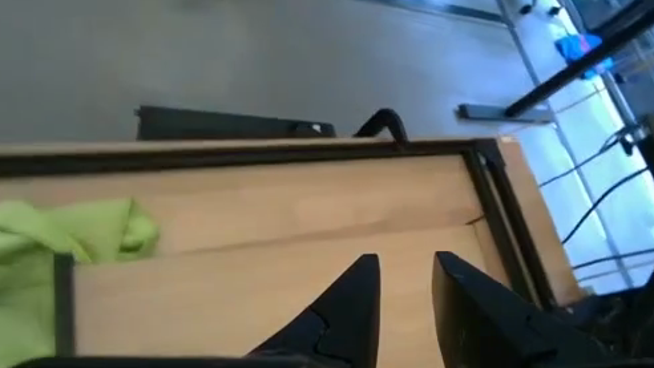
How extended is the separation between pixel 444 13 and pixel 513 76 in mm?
576

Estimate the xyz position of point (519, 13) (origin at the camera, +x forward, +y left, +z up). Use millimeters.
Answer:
(3001, -1372, 1214)

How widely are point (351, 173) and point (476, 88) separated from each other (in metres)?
1.987

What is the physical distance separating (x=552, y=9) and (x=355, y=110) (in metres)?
2.366

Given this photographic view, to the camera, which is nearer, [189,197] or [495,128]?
[189,197]

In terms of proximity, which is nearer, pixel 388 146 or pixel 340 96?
pixel 388 146

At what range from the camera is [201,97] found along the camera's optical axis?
5.093 feet

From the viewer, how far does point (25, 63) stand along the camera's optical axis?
4.376 feet

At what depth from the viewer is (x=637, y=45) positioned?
2196mm

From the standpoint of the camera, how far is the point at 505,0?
299.3 centimetres

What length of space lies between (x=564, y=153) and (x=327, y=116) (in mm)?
1575

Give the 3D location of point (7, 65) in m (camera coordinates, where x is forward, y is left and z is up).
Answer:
(1.307, 0.921, 0.341)

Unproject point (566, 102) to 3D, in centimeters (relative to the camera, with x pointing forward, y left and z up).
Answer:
(268.0, -155.0, 52.4)

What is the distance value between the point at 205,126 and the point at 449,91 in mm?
1651

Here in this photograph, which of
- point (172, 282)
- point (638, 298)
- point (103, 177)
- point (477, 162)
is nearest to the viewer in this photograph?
point (172, 282)

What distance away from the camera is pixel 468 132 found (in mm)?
2183

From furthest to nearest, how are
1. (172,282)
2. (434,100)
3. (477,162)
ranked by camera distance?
(434,100), (477,162), (172,282)

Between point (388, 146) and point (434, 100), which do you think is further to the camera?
point (434, 100)

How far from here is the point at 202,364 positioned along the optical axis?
36 mm

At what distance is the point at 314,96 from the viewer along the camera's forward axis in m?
1.803

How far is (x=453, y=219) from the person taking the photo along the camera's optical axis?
688 mm

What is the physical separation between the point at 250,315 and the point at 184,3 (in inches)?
64.60

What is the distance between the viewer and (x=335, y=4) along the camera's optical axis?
83.79 inches
